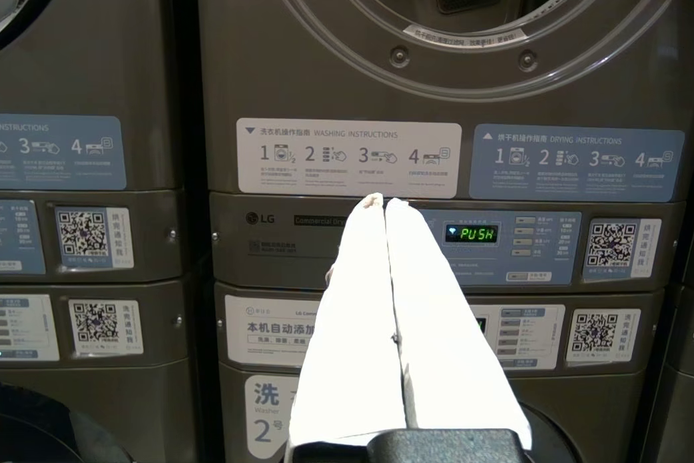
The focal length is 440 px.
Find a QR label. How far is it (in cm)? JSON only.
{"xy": [105, 318], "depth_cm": 62.7}
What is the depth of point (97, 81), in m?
0.546
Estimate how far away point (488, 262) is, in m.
0.596
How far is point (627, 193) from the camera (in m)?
0.582
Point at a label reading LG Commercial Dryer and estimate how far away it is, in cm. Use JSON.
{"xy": [304, 157], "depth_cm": 56.1}
